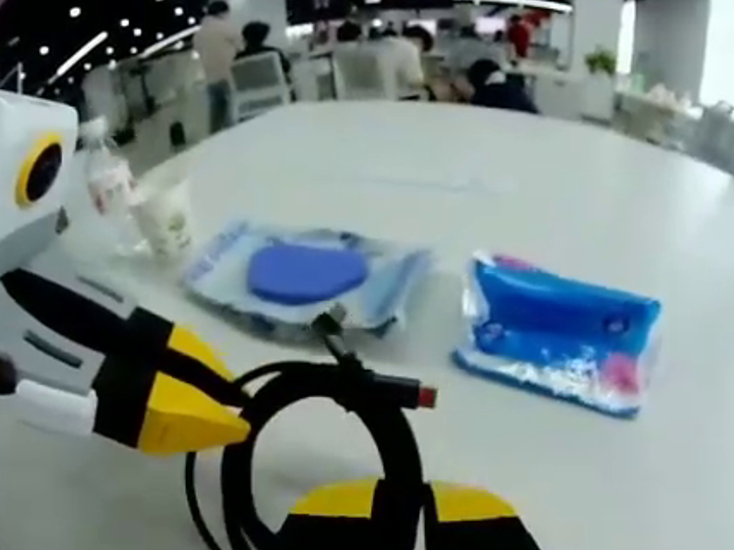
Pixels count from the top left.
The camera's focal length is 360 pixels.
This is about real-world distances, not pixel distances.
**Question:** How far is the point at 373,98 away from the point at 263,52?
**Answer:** Approximately 0.98 metres

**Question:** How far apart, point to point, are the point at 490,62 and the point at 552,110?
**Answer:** Approximately 0.63 metres

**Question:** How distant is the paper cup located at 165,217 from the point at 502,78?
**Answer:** Approximately 2.52 metres

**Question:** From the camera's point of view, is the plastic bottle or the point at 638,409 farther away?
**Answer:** The plastic bottle

